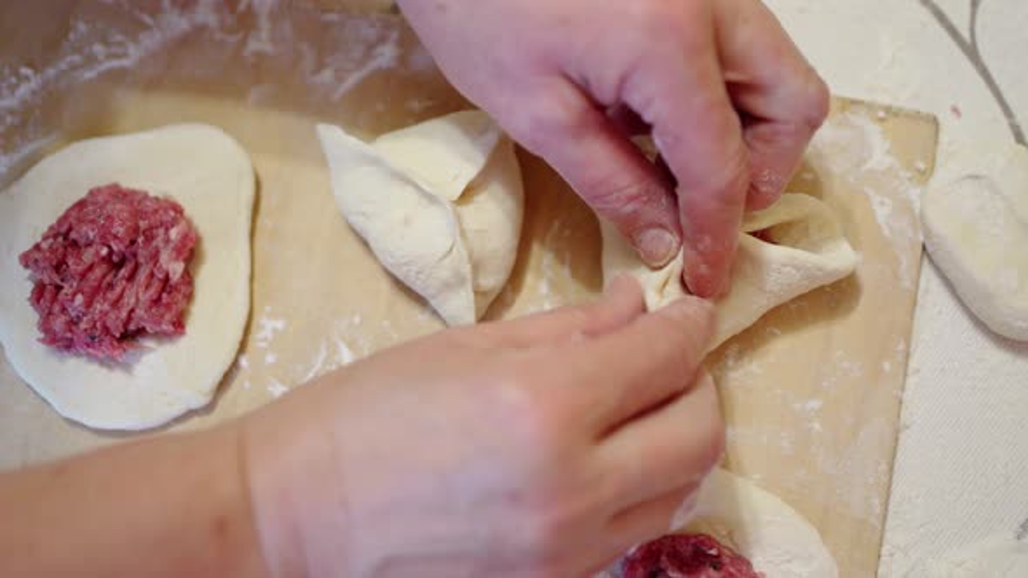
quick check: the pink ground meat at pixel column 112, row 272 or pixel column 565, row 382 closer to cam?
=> Pixel column 565, row 382 is in front.
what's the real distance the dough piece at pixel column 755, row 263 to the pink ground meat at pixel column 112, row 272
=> About 0.205 metres, straight-line.
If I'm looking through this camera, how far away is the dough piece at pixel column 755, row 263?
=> The depth is 0.403 metres.
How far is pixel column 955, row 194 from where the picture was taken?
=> Roughly 0.431 metres from the viewpoint.
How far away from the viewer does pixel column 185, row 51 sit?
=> Pixel column 185, row 51 sits about 0.467 metres away.
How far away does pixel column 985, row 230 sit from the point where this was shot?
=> About 0.429 metres.
